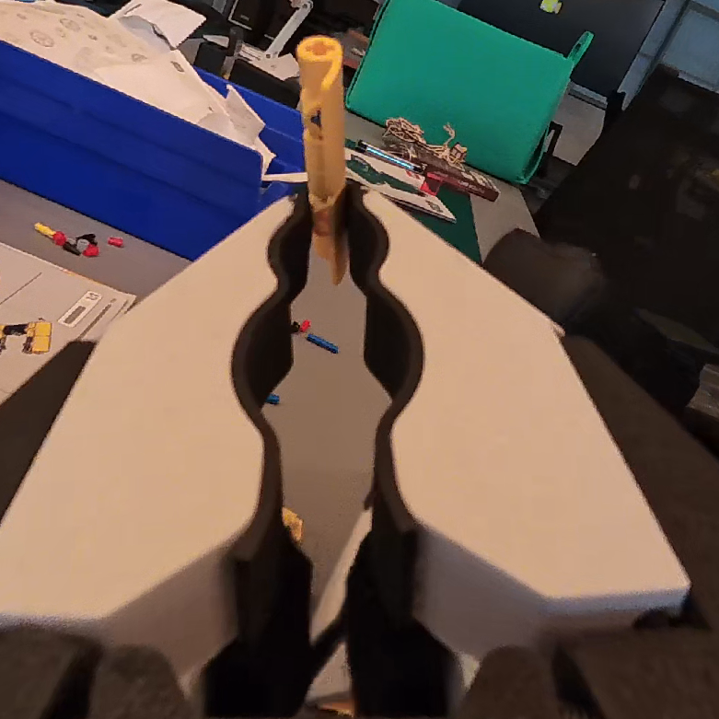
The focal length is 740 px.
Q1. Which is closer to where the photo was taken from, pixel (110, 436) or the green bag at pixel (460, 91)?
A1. Pixel (110, 436).

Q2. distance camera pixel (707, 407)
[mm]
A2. 2925 millimetres.

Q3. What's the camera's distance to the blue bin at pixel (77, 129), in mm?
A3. 509 millimetres.

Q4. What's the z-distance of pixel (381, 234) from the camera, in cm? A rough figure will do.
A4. 12 centimetres.

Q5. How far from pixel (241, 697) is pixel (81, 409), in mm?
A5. 184 millimetres.

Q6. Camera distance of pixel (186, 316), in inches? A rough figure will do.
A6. 4 inches.

